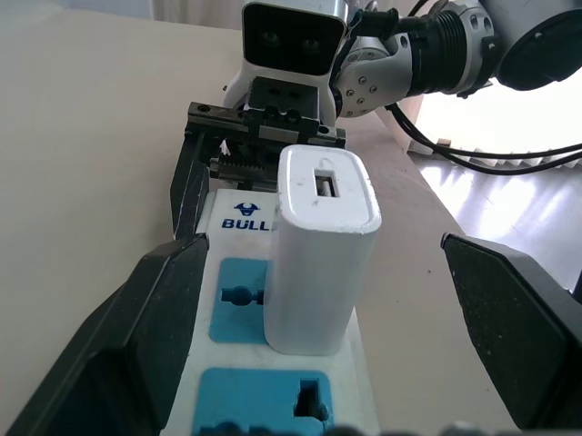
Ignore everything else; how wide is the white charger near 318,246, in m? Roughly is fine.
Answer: 0.02 m.
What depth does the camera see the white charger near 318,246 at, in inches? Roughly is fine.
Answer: 3 in.
